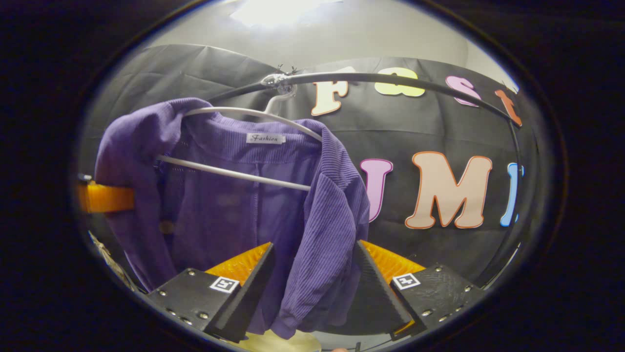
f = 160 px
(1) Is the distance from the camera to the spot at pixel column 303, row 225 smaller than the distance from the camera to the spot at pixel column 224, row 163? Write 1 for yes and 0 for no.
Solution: 0
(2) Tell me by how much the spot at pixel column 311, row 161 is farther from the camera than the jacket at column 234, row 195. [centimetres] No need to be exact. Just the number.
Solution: 4
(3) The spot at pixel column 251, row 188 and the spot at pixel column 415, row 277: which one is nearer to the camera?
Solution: spot at pixel column 415, row 277
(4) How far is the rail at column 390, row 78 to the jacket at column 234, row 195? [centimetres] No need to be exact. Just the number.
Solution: 28
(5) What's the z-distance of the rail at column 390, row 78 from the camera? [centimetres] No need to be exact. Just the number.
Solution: 15
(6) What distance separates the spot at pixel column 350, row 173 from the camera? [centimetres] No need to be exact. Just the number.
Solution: 22
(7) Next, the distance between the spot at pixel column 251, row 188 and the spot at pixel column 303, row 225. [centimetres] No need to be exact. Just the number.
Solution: 9
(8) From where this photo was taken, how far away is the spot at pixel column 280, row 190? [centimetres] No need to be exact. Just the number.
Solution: 20
